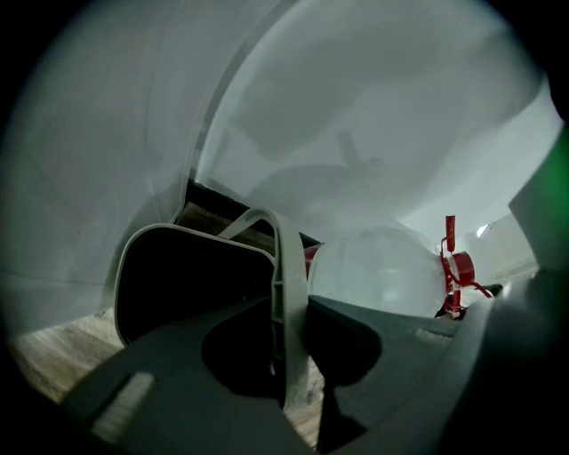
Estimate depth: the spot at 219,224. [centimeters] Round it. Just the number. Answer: 40
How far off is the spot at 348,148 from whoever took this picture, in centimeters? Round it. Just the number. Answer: 20
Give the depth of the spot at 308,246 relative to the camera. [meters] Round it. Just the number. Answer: 0.56
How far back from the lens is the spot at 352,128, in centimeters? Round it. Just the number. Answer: 17
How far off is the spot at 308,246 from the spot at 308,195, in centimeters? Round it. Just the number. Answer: 29
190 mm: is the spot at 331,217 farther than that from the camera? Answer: Yes.
